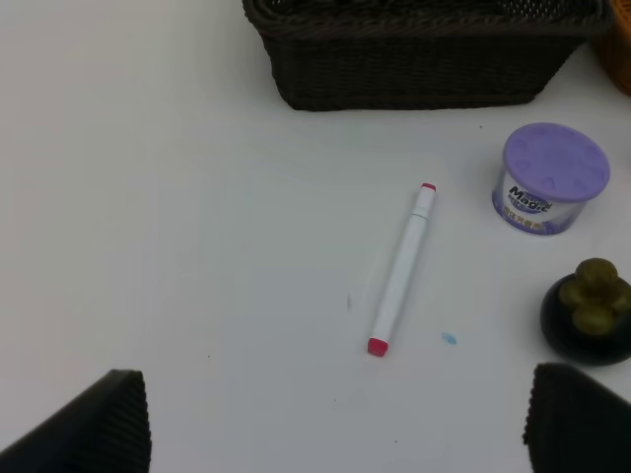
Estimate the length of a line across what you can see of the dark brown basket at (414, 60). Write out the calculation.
Physical size ~ 30.2 cm
Edges: (269, 55), (570, 55)
Apparent size = 570 - 269 = 301 px
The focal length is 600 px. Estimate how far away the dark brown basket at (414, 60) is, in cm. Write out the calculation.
Distance from the camera = focal length * physical size / apparent size = 600 * 30.2 / 301 = 60.2 cm
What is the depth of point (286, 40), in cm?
55.4
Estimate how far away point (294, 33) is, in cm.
54.0
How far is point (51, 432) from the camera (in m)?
0.094
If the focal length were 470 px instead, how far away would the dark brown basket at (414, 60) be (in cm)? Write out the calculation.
Distance from the camera = focal length * physical size / apparent size = 470 * 30.2 / 301 = 47.2 cm
